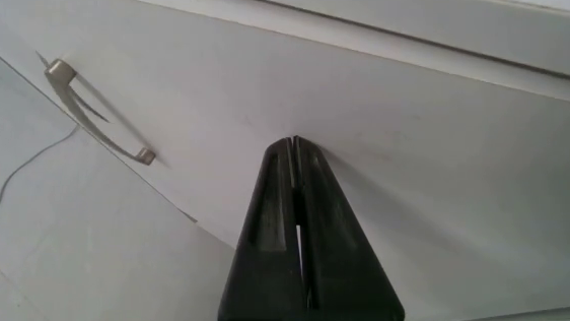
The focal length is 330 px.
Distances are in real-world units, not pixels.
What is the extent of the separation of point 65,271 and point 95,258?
0.340 ft

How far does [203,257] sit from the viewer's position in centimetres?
92.2

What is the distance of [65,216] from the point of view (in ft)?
3.437

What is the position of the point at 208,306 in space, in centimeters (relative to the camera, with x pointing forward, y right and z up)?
(86.0, -20.5, -38.6)

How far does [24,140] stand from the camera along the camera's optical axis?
4.021ft

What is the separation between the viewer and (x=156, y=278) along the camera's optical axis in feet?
3.004

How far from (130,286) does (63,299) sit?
0.214 metres

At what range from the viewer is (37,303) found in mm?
935

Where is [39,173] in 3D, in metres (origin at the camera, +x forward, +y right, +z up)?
(1.144, -0.889, -0.046)

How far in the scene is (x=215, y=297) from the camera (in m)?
0.867

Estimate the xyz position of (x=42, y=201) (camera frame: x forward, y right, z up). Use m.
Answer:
(1.088, -0.837, -0.141)

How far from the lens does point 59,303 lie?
92.6cm

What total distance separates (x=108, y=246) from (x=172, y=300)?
0.281 meters

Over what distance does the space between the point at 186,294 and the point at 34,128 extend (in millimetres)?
933

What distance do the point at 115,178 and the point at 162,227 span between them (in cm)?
26.7

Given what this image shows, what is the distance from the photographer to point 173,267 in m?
0.921

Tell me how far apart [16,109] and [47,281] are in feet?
2.568

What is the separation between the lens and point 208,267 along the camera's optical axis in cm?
90.7
